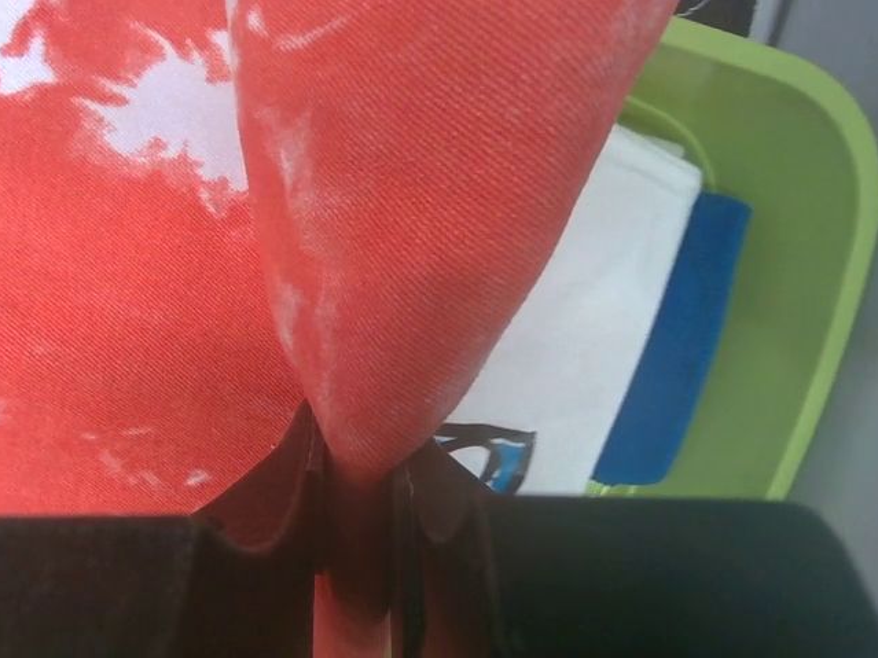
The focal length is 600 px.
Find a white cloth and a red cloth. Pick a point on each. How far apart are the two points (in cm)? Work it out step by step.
White cloth: at (550, 389), depth ≈ 27.1 cm
Red cloth: at (47, 256), depth ≈ 16.3 cm
Difference across the image ≈ 17.7 cm
Depth difference = 27.1 - 16.3 = 10.8 cm
Straight-line distance = sqrt(difference across the image^2 + depth difference^2) = sqrt(17.7^2 + 10.8^2) = 20.7 cm
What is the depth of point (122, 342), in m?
0.17
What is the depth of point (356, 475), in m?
0.11
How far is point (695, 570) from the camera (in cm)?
3.2
